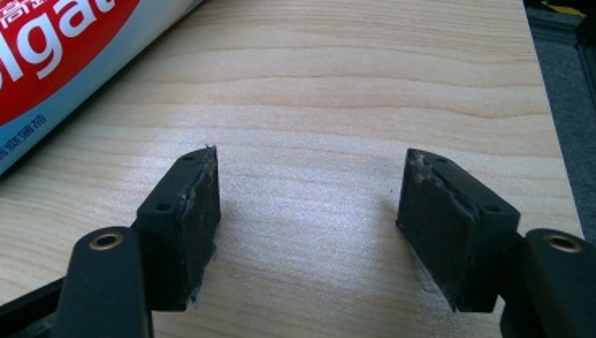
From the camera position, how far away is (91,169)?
0.113 m

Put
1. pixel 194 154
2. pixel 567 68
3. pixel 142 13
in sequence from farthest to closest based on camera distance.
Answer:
1. pixel 567 68
2. pixel 142 13
3. pixel 194 154

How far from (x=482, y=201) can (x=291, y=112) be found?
7.5 centimetres

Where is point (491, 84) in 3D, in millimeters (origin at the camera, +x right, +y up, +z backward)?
(74, 32, -137)

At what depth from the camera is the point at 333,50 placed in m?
0.143

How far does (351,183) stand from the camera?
4.54 inches

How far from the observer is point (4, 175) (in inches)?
4.35

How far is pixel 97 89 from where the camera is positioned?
129 mm

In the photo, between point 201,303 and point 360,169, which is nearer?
point 201,303

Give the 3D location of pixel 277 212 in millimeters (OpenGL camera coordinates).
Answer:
(-7, -14, -109)

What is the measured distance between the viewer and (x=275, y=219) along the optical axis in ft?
0.355

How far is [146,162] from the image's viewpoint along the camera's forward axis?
115 mm

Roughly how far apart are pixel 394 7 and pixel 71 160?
5.71 inches

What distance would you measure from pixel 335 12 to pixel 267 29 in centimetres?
3.2

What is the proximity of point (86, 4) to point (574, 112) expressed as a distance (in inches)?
43.61

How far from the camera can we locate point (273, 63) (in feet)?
0.454

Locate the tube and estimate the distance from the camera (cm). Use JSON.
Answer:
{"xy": [44, 52], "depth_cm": 9.3}

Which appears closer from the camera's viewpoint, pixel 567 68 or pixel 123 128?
pixel 123 128
